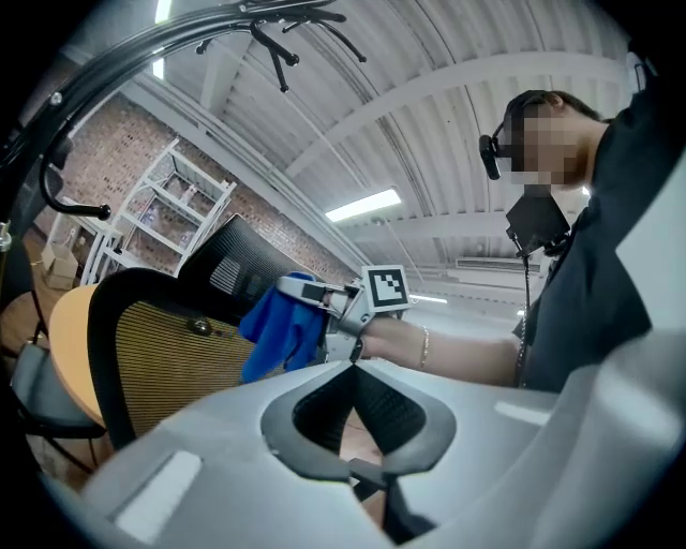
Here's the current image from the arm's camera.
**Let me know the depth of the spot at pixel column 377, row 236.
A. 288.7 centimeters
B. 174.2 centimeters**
A

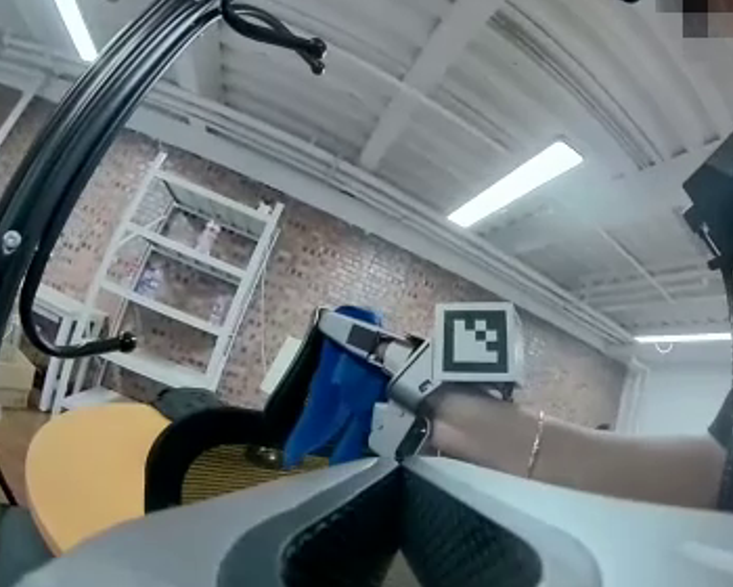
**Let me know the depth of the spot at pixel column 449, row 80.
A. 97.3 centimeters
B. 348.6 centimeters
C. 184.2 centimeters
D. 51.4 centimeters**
C

